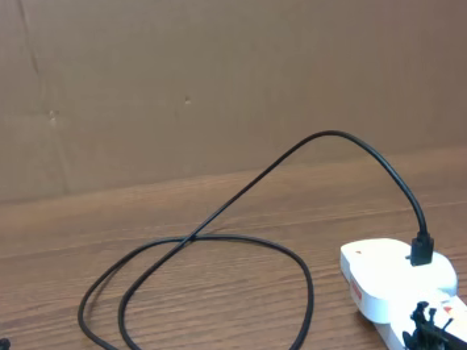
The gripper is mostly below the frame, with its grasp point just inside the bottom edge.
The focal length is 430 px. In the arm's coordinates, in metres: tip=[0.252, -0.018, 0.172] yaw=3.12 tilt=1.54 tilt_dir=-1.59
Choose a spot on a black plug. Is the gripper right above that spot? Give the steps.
Black plug: pixel (421, 242)
Going straight down, the gripper lands: below the image
Error right in the image: about 0.140 m
Error up in the image: about 0.181 m
Image right, in the arm's axes = (cos(yaw), sin(yaw)) = (cos(3.12), sin(3.12)) = (-1.000, 0.022)
Image up, in the arm's axes = (-sin(yaw), cos(yaw)) = (-0.022, -1.000)
Move = error right * image right + error up * image up = 0.140 * (-1.000, 0.022) + 0.181 * (-0.022, -1.000) = (-0.144, -0.178) m
Target = tip + move = (0.252, -0.018) + (-0.144, -0.178) = (0.108, -0.196) m
Length of the move = sqrt((-0.144)^2 + (-0.178)^2) = 0.229 m
Lined up (within 0.02 m)? 0.229 >= 0.02, so no
